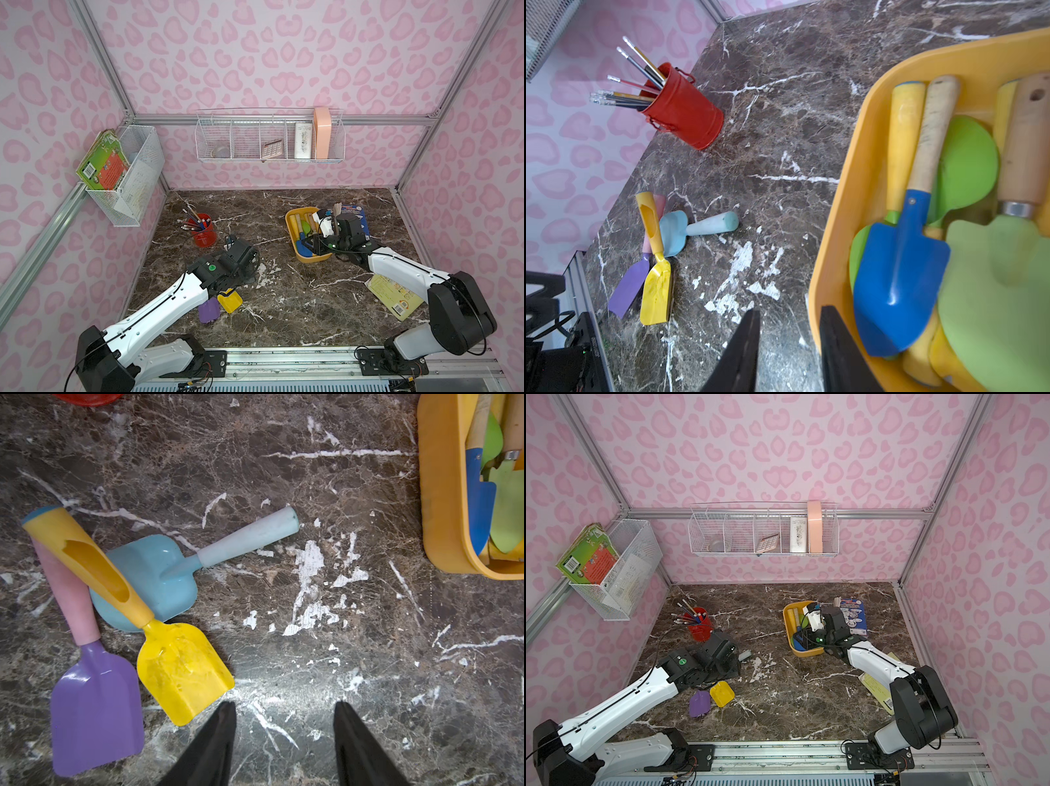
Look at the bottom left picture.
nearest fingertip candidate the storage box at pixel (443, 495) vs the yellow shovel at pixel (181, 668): The yellow shovel.
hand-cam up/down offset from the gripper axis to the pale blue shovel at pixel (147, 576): Up: 0.3 centimeters.
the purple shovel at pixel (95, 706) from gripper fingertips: 19.9 centimeters.
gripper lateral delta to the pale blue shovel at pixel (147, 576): Left: 12.8 centimeters.
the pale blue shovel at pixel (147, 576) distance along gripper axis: 12.8 centimeters.
